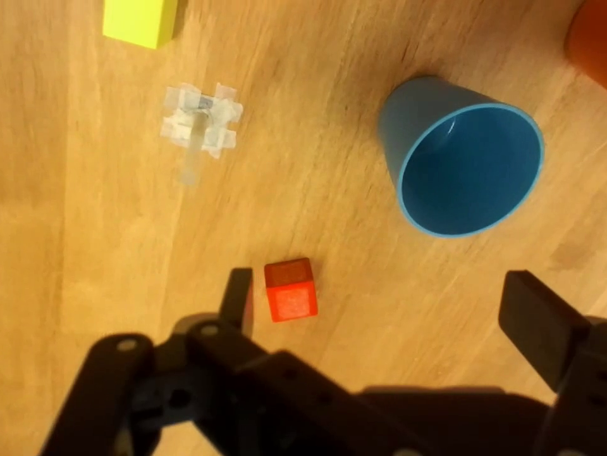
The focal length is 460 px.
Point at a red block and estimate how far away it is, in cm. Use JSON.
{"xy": [288, 274], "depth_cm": 35.3}
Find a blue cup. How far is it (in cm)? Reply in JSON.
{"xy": [461, 141], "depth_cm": 30.2}
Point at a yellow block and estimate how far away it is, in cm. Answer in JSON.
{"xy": [138, 19], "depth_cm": 23.4}
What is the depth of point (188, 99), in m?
0.29
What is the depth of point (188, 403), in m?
0.12
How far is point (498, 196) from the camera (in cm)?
26.4
